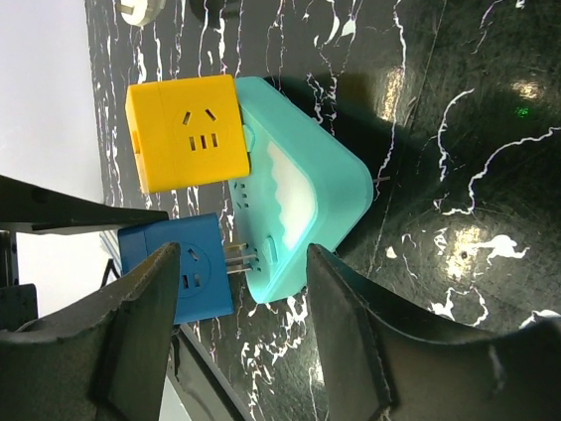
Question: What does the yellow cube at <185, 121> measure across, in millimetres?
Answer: 61 millimetres.

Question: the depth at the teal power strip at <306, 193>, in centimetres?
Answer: 17.3 centimetres.

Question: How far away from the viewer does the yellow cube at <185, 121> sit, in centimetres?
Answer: 21.1 centimetres.

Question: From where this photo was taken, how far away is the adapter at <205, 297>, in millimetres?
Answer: 220 millimetres.

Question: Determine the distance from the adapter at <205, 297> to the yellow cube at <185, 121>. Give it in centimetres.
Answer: 9.8 centimetres.

